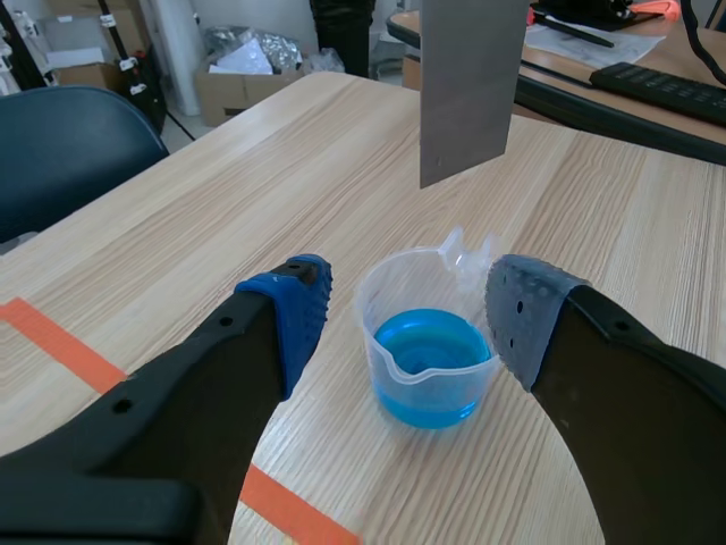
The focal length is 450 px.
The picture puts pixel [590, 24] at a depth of 77.7 centimeters.
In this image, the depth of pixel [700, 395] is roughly 7.3 centimeters.
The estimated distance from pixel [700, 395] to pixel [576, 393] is 3.3 centimeters.
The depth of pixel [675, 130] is 51.0 centimeters.
